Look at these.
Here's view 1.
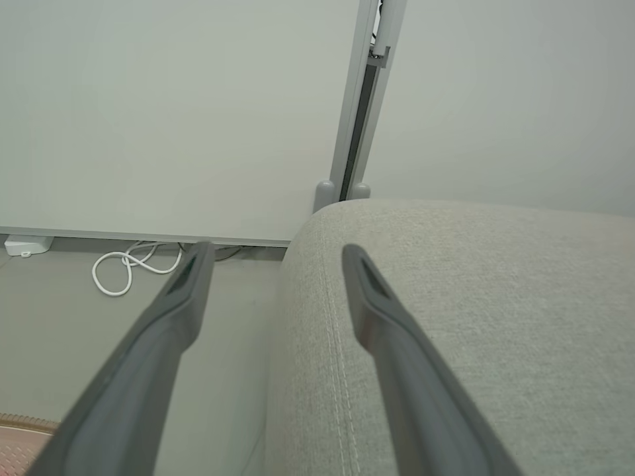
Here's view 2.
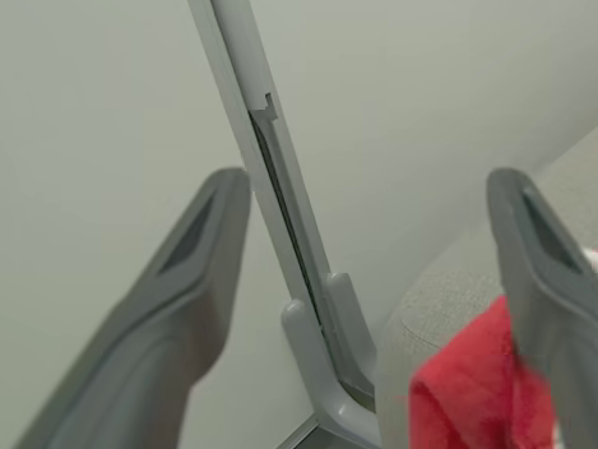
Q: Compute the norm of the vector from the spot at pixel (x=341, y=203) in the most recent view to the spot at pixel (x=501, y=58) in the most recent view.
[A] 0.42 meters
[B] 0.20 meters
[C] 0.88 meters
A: A
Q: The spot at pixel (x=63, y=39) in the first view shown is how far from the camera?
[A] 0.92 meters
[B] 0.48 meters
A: B
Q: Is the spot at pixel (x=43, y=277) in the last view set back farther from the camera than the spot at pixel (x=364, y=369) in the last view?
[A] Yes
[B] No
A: B
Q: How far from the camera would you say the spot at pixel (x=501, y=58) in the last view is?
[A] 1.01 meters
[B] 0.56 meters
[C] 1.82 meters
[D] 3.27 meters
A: A
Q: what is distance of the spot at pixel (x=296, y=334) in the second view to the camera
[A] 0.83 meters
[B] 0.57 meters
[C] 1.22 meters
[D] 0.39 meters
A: A
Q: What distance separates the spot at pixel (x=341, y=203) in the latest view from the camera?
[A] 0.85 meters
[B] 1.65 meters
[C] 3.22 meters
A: A
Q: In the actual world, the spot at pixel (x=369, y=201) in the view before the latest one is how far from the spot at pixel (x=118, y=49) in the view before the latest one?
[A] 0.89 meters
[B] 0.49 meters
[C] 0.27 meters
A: B
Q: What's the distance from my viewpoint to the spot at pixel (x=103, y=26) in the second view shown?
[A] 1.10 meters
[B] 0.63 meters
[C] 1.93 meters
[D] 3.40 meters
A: B
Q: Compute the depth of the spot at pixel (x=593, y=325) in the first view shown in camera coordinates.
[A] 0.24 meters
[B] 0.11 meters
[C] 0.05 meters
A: A
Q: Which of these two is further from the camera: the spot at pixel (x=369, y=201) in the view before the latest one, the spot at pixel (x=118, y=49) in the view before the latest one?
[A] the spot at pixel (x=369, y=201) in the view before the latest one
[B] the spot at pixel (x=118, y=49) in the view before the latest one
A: B
